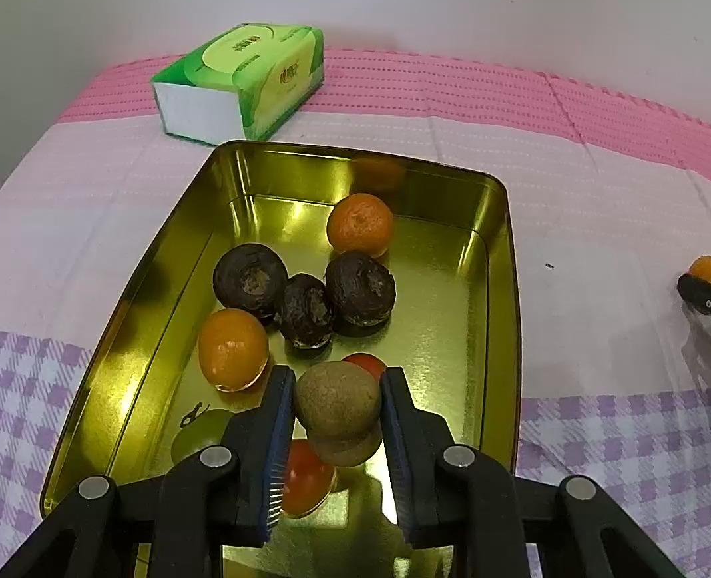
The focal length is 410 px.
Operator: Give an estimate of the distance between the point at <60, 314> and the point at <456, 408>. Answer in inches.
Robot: 9.6
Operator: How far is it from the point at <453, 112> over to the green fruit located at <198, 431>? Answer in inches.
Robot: 13.1
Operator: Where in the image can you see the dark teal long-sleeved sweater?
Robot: no dark teal long-sleeved sweater visible
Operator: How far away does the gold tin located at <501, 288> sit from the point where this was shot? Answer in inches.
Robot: 7.9
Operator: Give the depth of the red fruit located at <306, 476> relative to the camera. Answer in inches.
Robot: 6.0
